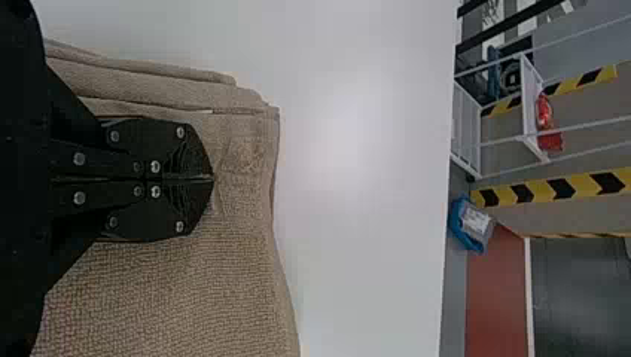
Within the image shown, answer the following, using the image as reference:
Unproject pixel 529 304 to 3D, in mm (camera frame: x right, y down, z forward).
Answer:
(1555, 947, 2384)

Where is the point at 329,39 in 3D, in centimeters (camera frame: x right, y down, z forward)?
(1.0, -13.9, 32.6)

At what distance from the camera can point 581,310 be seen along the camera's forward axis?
3048mm

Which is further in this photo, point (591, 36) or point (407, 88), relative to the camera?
point (591, 36)

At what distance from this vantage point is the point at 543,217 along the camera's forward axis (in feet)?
6.764

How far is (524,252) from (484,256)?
66.1 cm

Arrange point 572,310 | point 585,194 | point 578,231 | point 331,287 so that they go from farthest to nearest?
point 572,310 → point 578,231 → point 585,194 → point 331,287

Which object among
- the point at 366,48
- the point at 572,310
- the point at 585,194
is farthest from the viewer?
the point at 572,310

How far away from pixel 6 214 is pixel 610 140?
7.170 ft

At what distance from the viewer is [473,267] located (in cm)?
200.2

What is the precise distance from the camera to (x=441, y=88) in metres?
0.445

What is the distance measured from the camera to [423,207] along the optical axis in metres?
0.370

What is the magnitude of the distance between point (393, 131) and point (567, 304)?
11.435ft

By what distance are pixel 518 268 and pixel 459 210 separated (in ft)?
3.222

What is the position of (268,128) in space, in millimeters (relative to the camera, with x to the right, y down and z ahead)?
(-38, -35, 236)

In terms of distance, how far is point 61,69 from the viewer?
167mm

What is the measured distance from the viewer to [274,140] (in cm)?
23.9

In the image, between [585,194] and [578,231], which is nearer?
[585,194]

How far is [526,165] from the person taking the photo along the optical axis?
5.984 ft

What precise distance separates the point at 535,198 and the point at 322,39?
6.422 feet

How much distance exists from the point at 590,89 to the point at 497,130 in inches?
19.72

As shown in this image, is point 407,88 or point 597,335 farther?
point 597,335

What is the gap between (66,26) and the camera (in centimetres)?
18.7
